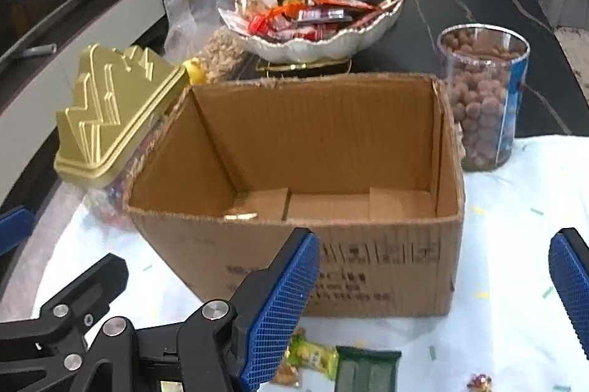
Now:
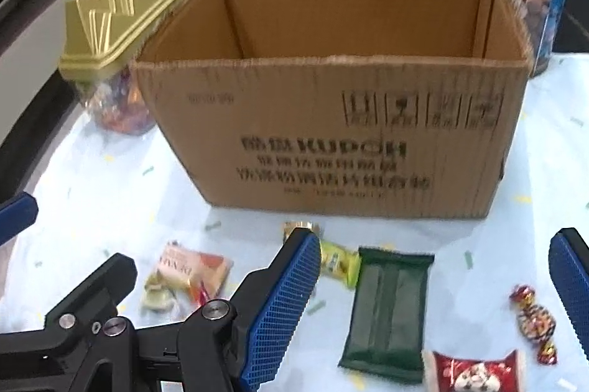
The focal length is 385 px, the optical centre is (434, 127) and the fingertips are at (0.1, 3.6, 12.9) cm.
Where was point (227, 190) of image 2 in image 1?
[219, 294]
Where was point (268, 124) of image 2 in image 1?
[247, 260]
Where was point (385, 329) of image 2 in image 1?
out of view
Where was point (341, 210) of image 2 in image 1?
[319, 313]
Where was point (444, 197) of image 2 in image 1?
[406, 304]
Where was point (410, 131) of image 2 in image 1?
[365, 266]
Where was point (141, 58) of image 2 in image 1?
[132, 201]
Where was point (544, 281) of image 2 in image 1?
[500, 368]
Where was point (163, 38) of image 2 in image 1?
[149, 173]
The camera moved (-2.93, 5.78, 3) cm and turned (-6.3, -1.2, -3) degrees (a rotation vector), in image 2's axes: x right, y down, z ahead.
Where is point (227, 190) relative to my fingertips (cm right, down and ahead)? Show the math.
Same point in image 1: (219, 294)
Lens distortion: too large to triangulate
Depth by eye ≈ 25.8 cm
Right of the camera ≈ -15.7 cm
Down from the camera ≈ 4.7 cm
Offset = (right, down, depth) − fingertips = (-15.7, 4.7, 25.8) − (0.1, 3.6, 12.9) = (-15.8, 1.1, 12.9) cm
Is that point where the fingertips would close? no
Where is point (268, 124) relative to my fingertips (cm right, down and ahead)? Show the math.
Same point in image 1: (247, 260)
Lens distortion: too large to triangulate
Depth by eye ≈ 20.3 cm
Right of the camera ≈ -9.4 cm
Down from the camera ≈ -0.2 cm
Offset = (right, down, depth) − fingertips = (-9.4, -0.2, 20.3) − (0.1, 3.6, 12.9) = (-9.5, -3.8, 7.4) cm
Is that point where the fingertips would close? no
